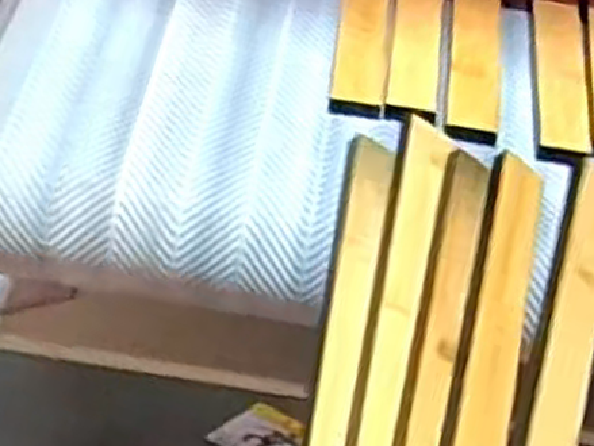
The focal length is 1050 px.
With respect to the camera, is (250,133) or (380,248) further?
(250,133)

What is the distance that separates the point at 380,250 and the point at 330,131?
135mm

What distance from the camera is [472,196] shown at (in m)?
0.734

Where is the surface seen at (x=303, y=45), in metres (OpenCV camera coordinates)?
(0.006, -0.144, 0.856)

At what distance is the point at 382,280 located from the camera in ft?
2.228

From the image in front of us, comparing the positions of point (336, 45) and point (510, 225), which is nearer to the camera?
point (510, 225)

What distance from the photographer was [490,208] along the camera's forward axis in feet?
2.392

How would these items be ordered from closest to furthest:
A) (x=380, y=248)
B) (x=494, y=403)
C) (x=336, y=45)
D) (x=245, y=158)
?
(x=494, y=403) → (x=380, y=248) → (x=245, y=158) → (x=336, y=45)

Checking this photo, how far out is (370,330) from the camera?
0.655m

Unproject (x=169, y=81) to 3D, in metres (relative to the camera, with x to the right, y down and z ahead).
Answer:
(-0.099, -0.109, 0.821)

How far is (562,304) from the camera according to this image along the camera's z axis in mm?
671

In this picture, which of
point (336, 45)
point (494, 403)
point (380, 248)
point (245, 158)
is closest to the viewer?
point (494, 403)

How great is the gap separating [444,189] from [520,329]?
0.118m

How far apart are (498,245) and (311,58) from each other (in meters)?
0.235

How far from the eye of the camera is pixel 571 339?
25.92 inches

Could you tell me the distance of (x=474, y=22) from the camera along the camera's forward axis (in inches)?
35.04

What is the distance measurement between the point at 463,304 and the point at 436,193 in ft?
0.317

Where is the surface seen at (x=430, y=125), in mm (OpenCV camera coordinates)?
(99, -72, 775)

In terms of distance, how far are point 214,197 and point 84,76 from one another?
0.500 feet

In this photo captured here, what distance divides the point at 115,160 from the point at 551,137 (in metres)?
0.328

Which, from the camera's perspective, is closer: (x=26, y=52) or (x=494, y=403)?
(x=494, y=403)

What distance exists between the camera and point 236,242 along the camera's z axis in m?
0.746

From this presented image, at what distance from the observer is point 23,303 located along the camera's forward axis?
3.610 ft
